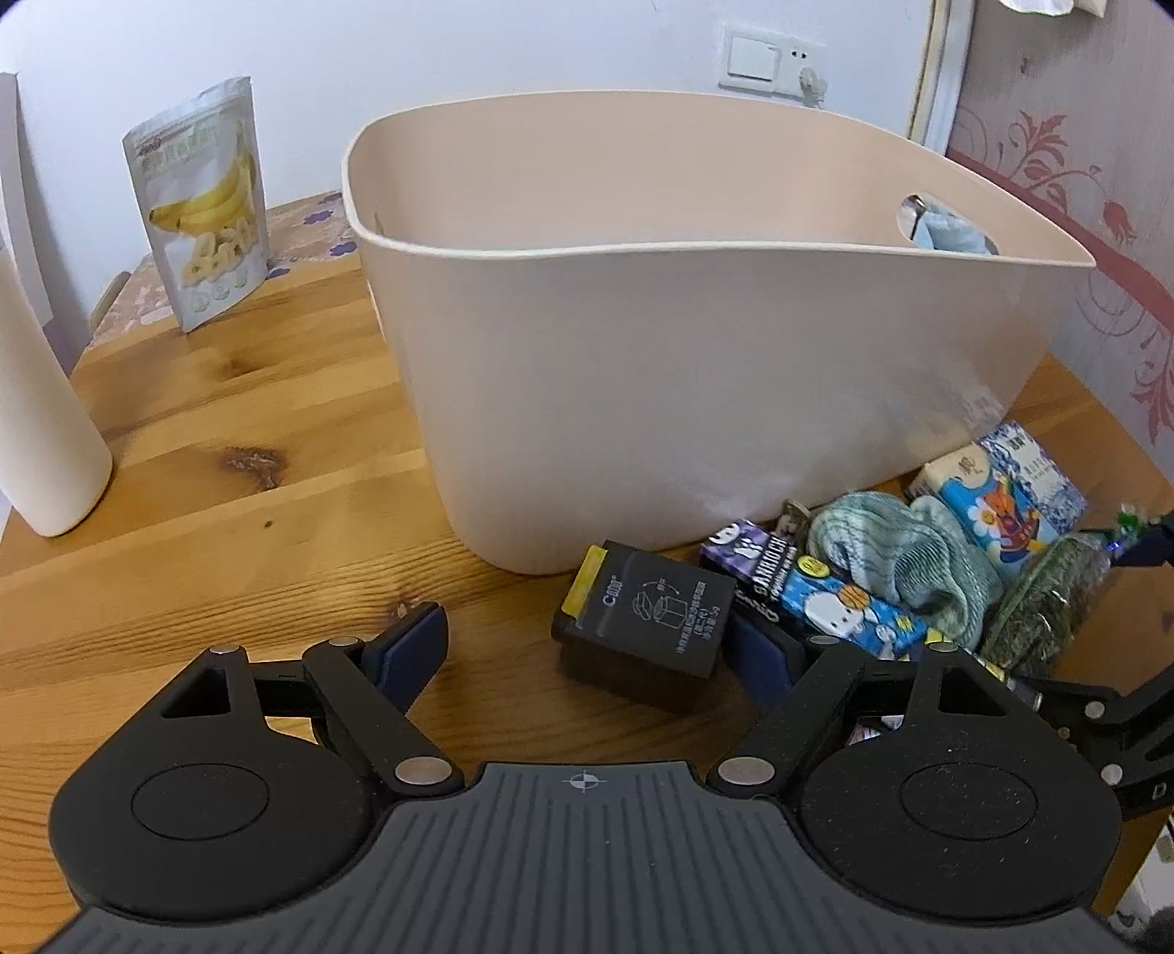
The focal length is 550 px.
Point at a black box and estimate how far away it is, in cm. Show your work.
Location: (646, 624)
Opposite edges: (562, 602), (720, 650)
Apparent size = √((720 − 562)² + (650 − 602)²) = 165 px
Real size ≈ 4.2 cm
Depth = focal length × real size / apparent size = 550 × 4.2 / 165 = 14.0 cm
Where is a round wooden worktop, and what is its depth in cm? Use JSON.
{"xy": [221, 456], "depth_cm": 21.6}
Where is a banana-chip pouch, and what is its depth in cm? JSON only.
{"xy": [202, 206], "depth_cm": 25.4}
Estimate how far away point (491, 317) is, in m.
0.09
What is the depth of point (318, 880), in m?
0.04
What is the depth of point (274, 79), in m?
0.35
